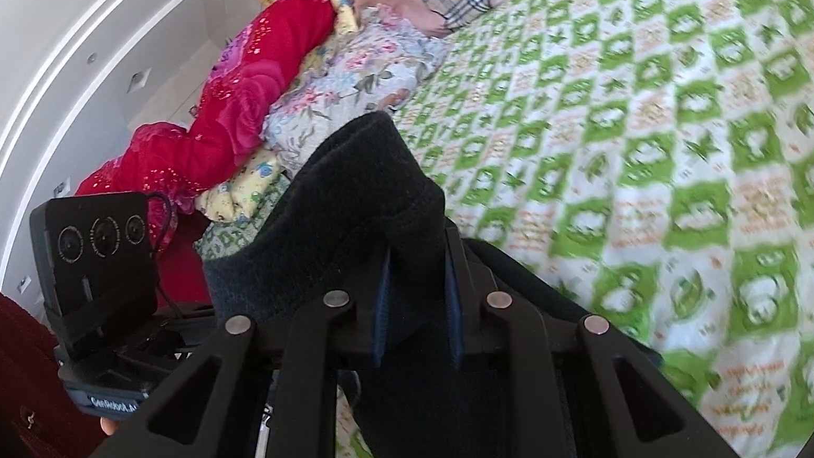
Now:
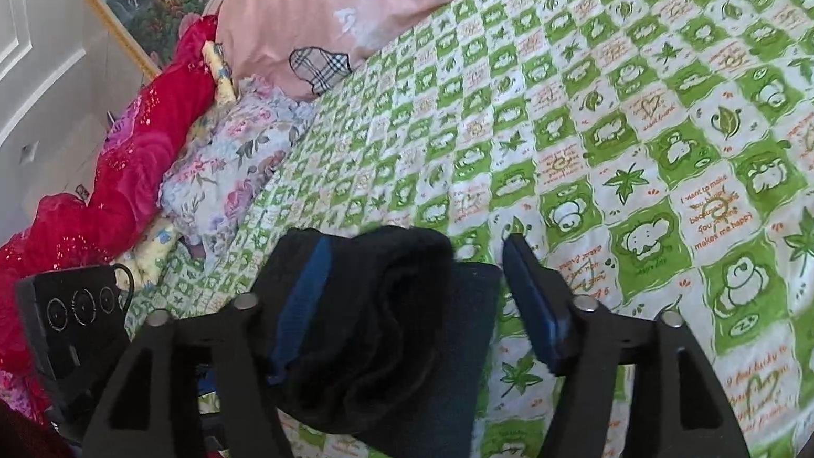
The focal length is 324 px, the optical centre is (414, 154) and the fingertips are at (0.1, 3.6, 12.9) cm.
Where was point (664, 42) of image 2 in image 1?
out of view
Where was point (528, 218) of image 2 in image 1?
[712, 280]
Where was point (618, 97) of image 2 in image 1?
out of view
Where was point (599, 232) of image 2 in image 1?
[788, 342]
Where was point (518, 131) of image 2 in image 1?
[709, 131]
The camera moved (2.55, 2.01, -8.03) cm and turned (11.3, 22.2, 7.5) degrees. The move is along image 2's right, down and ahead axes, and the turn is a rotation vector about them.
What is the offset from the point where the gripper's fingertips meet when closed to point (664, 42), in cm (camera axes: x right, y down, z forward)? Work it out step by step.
Match in image 1: out of view, so can't triangulate
Depth by eye ~ 20.0 cm
Right of the camera ~ 21.1 cm
Down from the camera ~ -9.4 cm
From the fingertips = (right, down, depth) - fingertips = (21.1, -9.4, 20.0) - (0.1, 3.6, 12.9) = (21.0, -13.0, 7.1) cm
Between the fingers? no
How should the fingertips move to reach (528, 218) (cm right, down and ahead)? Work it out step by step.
Match in image 1: (712, 280)
Lens distortion: too large to triangulate
Depth by eye ~ 20.8 cm
Right of the camera ~ 7.8 cm
Down from the camera ~ 4.4 cm
From the fingertips = (right, down, depth) - fingertips = (7.8, 4.4, 20.8) - (0.1, 3.6, 12.9) = (7.7, 0.8, 7.9) cm
Between the fingers? no
